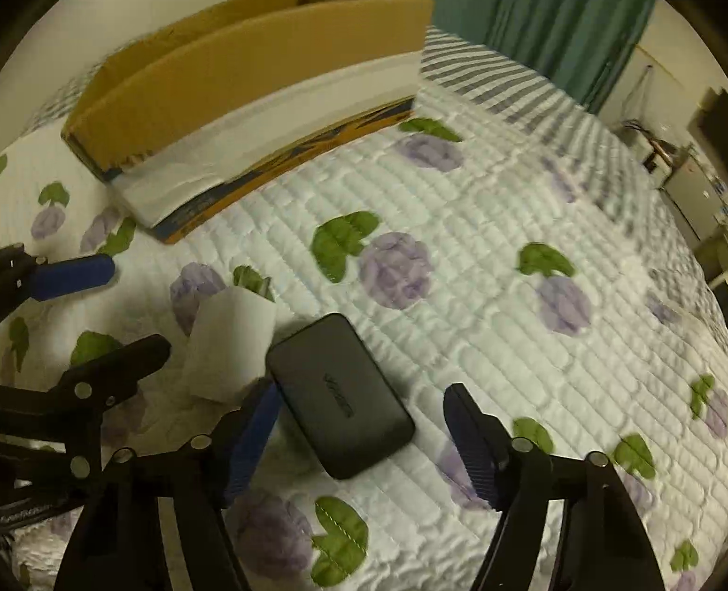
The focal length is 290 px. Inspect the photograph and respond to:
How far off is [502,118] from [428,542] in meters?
0.314

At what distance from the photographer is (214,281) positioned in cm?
15.3

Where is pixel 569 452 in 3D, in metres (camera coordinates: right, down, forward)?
(0.120, 0.089, 0.118)

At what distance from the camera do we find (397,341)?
148 millimetres

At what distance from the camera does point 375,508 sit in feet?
0.363

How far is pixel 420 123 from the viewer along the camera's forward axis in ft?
0.666

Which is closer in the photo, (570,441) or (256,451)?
(256,451)

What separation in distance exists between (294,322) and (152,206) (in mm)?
107

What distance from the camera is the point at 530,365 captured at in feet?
0.470

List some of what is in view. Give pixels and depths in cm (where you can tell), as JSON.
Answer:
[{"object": "white charger", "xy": [231, 346], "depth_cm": 11.4}, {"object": "black charger", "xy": [339, 393], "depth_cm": 11.3}, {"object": "box", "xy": [250, 69]}]

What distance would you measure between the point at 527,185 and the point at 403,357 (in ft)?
0.506

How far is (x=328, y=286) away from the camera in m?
0.157

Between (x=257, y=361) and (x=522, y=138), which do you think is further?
(x=522, y=138)

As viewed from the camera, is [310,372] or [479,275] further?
[479,275]

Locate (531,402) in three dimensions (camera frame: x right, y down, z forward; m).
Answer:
(0.094, 0.059, 0.134)

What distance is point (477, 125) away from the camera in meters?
0.198

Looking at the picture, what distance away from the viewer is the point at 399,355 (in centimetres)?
14.5

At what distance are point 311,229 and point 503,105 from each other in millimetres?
232
